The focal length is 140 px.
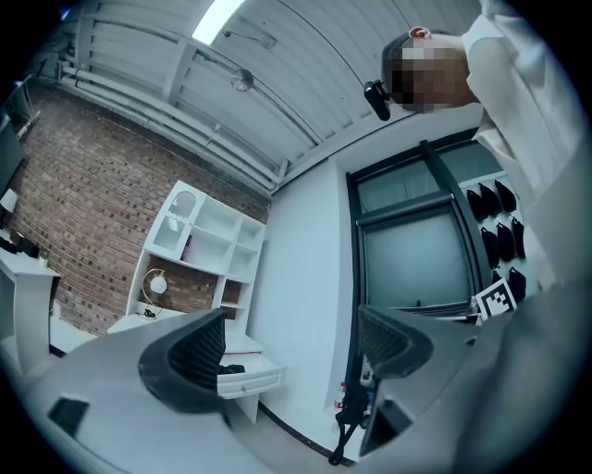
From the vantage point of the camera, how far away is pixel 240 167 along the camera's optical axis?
5.043ft

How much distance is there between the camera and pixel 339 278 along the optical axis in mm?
898

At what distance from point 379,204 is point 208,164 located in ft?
6.871

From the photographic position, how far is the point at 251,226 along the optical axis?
1.587 meters

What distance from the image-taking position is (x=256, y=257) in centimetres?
142.8

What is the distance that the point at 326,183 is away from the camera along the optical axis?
136.4 cm

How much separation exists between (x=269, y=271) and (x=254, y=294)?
0.370 m

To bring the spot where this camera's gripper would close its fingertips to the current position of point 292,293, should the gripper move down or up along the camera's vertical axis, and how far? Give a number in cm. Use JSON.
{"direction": "down", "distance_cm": 42.3}

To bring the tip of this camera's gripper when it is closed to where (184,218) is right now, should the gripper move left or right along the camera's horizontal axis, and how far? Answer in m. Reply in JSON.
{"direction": "left", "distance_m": 0.940}

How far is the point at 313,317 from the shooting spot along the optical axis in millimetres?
913

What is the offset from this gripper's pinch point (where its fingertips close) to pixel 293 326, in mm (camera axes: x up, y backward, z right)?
(-647, -889, -18)

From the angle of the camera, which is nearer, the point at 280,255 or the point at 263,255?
the point at 280,255

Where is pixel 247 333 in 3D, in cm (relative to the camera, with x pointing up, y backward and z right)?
(-110.6, -138.1, -54.9)

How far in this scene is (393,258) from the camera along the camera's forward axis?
0.967 metres

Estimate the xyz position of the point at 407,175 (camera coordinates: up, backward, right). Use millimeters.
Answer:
(650, -1139, 1162)

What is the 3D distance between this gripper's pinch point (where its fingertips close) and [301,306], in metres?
1.040

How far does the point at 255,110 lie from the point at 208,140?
63.0 centimetres

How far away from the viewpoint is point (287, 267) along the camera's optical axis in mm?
1327

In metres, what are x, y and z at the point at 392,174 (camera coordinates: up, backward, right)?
(0.700, -1.270, 1.072)

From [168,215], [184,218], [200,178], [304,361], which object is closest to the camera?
[304,361]

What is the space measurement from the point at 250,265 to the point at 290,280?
0.525 m

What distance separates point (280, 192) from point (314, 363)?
2.081m

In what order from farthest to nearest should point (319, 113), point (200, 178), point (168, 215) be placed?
point (200, 178) > point (319, 113) > point (168, 215)

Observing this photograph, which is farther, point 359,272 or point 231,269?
point 231,269

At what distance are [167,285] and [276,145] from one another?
2031mm

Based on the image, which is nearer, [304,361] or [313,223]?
[304,361]

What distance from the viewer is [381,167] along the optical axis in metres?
1.308
